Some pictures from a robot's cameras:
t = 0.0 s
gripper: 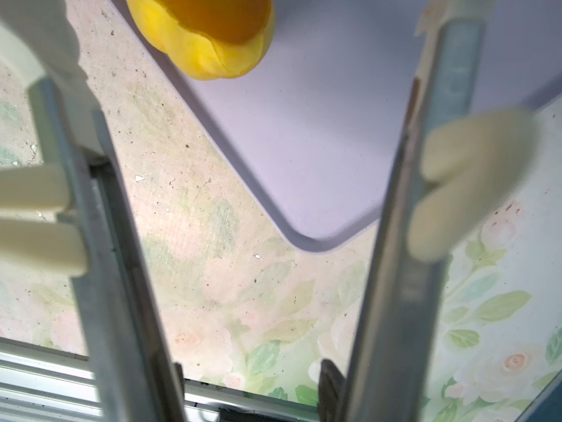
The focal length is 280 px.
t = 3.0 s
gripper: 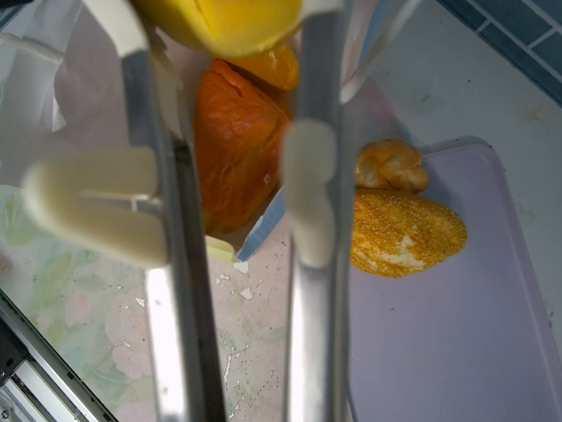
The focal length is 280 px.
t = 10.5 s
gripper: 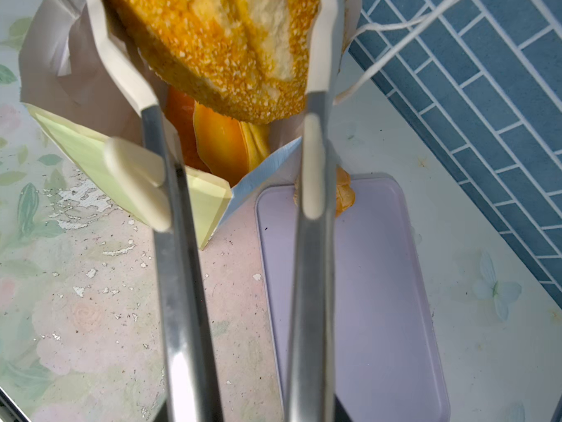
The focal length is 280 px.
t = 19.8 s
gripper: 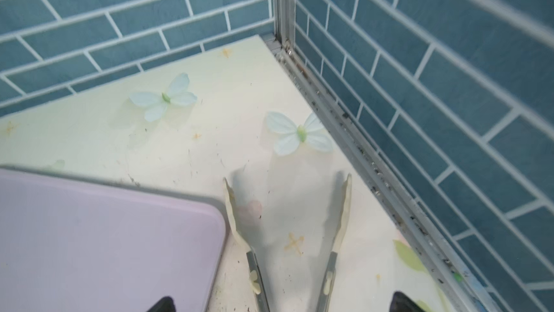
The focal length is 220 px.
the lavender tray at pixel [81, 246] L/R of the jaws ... left
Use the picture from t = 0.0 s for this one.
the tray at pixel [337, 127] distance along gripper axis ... 15 cm
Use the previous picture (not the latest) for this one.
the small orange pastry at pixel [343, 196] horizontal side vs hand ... right
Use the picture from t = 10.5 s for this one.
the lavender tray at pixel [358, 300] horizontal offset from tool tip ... right: 18 cm
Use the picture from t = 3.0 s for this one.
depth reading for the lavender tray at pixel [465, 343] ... 36 cm
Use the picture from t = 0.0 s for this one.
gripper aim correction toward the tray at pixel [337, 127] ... right: 7 cm, up: 5 cm
